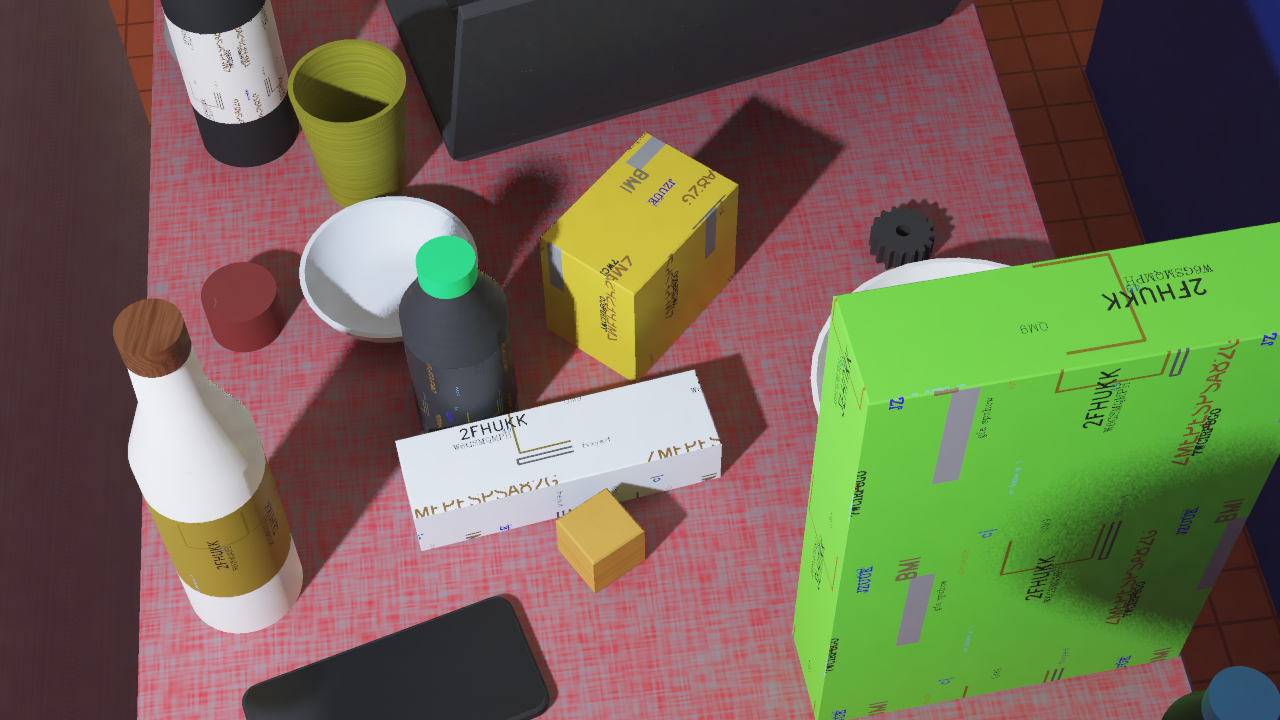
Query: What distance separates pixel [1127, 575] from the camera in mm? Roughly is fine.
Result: 883 millimetres
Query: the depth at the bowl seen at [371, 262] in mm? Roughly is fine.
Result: 1121 millimetres
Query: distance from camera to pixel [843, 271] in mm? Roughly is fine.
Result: 1119 millimetres
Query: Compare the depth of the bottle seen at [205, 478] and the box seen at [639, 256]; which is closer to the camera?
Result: the bottle
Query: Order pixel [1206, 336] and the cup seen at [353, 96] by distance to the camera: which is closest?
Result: pixel [1206, 336]
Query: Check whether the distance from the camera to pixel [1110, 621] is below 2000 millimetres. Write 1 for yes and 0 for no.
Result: 1
